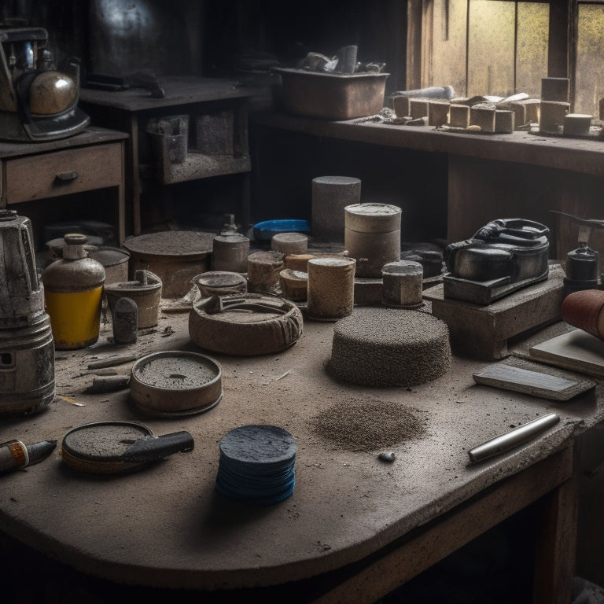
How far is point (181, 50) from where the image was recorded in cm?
584

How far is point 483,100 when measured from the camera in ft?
14.8

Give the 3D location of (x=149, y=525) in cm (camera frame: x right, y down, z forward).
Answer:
(-30, 44, 184)

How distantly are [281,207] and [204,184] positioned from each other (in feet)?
1.58

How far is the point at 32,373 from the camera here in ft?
7.46

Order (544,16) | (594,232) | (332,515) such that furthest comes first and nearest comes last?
(544,16), (594,232), (332,515)

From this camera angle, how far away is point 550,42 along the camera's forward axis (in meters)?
4.37

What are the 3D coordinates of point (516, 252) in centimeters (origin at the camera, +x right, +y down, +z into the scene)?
(65, -15, 282)

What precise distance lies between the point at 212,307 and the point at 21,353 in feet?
2.40

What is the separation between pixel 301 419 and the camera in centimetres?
233

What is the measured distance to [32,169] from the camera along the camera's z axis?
170 inches

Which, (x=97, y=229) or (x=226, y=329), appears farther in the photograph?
(x=97, y=229)

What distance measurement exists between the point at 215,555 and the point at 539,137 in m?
2.89

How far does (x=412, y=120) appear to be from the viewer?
4617 mm

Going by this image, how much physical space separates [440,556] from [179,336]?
1.19 m

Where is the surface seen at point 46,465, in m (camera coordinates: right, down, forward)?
(-0.57, 0.37, 2.09)

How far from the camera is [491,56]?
15.5ft

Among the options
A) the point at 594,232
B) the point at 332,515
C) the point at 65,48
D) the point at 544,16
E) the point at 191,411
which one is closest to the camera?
the point at 332,515

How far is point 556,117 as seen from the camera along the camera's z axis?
4121mm

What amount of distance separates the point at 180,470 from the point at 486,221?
2685 mm

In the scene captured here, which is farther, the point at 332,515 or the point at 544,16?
the point at 544,16

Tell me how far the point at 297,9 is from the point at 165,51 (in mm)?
856
